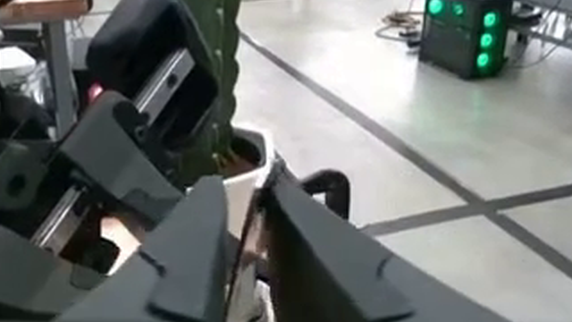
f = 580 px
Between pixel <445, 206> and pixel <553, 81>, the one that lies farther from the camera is pixel <553, 81>.
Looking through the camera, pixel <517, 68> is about 12.9ft away.
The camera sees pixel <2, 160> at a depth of 0.6ft.
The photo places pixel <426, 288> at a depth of 0.2ft.
